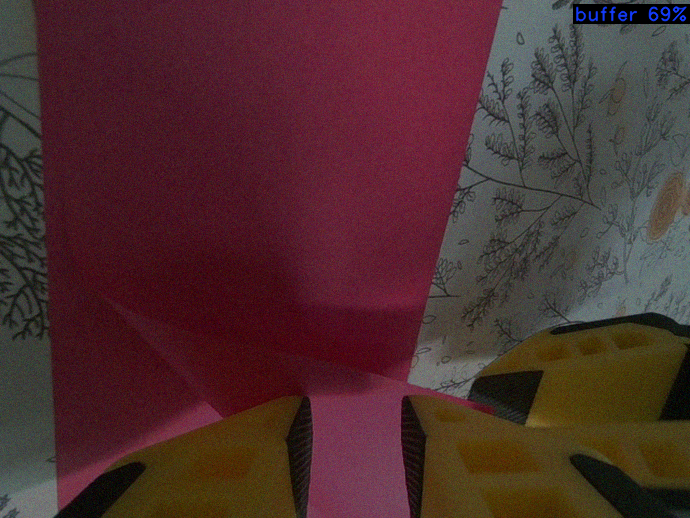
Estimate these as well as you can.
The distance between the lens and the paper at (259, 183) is 0.086 m.
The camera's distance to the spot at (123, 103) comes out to 0.069 m.
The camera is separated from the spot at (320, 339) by 0.109 m.
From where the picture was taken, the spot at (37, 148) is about 0.064 m away.
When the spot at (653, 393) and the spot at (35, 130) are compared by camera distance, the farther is the spot at (653, 393).
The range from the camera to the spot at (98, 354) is 0.079 m.
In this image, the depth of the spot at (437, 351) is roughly 0.147 m.
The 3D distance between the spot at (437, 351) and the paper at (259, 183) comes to 0.091 m.
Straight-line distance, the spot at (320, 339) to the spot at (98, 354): 0.050 m.
